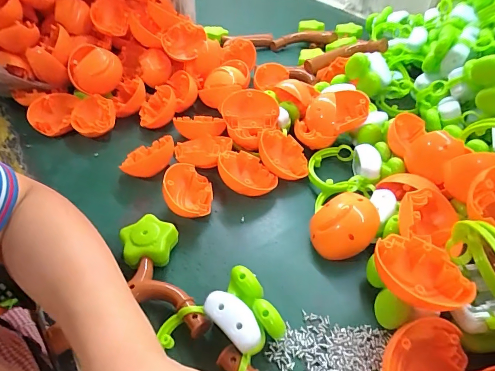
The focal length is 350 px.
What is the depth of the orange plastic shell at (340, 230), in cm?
44.3
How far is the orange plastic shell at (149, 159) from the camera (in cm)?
54.0
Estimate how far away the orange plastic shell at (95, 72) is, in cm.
59.6
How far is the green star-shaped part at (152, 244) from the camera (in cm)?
43.9
